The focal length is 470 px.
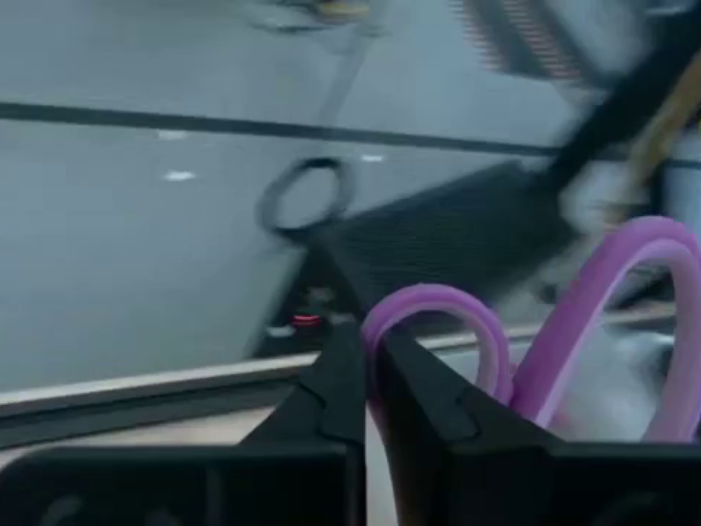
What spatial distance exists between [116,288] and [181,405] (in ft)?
2.96

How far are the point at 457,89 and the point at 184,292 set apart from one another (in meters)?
1.58

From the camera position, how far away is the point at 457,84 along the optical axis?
7.068 ft

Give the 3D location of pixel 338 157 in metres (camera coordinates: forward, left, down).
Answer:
(1.576, 0.043, -0.352)

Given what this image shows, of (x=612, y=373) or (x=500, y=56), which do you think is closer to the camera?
(x=612, y=373)

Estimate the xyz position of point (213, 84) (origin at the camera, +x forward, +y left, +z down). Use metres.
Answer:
(1.507, 0.442, -0.578)

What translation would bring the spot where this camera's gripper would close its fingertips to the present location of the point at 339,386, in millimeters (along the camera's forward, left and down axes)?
(-36, 6, -1)

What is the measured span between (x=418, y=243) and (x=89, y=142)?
0.97 m

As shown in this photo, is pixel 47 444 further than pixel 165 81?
No

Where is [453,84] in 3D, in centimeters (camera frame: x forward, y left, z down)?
(213.8, -45.7, -79.9)

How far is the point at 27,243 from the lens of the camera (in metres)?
1.02

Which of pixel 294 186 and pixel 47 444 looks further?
pixel 294 186

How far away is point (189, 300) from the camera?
1.10m

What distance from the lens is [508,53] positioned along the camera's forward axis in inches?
98.64

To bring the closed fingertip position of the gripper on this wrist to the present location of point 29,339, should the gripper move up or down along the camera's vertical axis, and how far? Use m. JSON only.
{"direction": "down", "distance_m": 0.136}

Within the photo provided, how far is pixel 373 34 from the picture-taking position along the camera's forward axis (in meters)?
2.08

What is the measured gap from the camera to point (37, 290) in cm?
97.9

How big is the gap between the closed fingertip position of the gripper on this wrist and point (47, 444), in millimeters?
211

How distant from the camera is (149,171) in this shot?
124.6cm

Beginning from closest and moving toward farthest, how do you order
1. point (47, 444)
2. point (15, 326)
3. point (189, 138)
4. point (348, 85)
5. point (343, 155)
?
point (47, 444) < point (15, 326) < point (189, 138) < point (343, 155) < point (348, 85)

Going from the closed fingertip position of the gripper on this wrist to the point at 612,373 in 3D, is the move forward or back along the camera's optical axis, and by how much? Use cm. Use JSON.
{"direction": "forward", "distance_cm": 24.5}

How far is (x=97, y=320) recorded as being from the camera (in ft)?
3.26

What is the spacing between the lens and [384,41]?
2.10 meters

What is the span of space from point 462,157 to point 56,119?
4.558ft

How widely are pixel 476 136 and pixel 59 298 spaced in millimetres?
1643

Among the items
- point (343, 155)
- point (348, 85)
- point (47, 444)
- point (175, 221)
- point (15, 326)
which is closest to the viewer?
point (47, 444)

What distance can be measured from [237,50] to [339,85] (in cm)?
38.6
